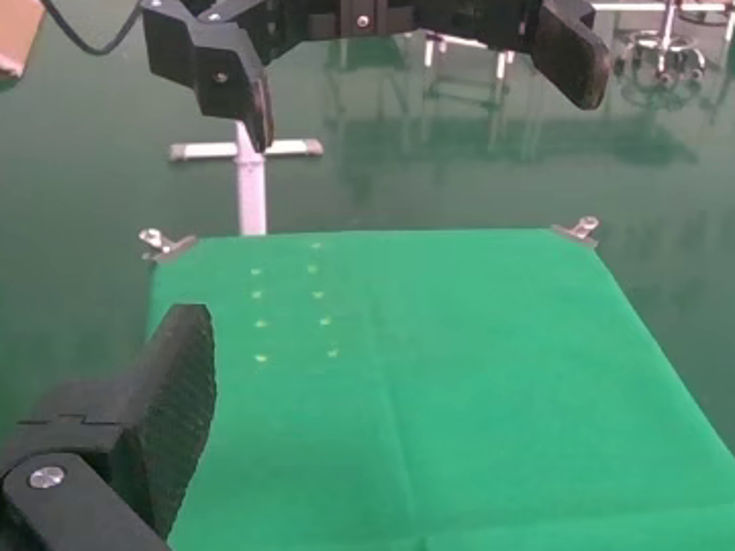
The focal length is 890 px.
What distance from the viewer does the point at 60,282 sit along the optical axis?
1.90 metres

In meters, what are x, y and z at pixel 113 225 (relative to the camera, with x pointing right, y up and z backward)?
(-0.577, 0.114, -2.098)

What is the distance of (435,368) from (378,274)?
7.95 inches

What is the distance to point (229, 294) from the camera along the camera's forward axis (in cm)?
111.0

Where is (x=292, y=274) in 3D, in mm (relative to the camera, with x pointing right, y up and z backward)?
(-92, 1, -1146)

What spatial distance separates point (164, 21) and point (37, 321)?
1621mm

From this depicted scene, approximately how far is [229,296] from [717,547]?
631mm

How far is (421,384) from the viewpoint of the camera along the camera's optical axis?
95.4 centimetres

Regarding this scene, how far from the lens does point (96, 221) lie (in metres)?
2.11

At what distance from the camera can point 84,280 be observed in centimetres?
190.7

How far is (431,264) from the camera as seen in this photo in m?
1.15

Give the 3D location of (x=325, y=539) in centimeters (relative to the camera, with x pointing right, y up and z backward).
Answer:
(-3.5, -23.0, -77.7)

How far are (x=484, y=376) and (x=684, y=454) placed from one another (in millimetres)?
225

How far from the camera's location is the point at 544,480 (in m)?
0.83

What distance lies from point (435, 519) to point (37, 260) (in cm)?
143.7

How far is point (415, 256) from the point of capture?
3.848 ft

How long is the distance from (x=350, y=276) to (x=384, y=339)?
140 mm

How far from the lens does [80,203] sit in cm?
218.9
